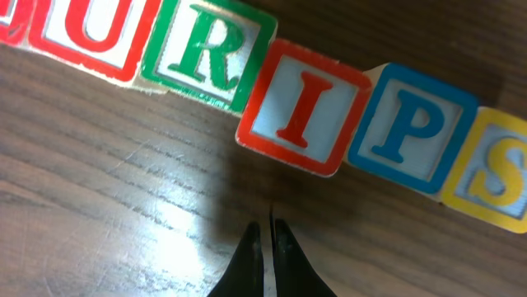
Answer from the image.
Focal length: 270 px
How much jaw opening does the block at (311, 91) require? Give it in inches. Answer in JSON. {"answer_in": 1.2}
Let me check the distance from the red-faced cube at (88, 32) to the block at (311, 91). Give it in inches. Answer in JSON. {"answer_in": 2.4}
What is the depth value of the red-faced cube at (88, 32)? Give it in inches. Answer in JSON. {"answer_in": 2.7}
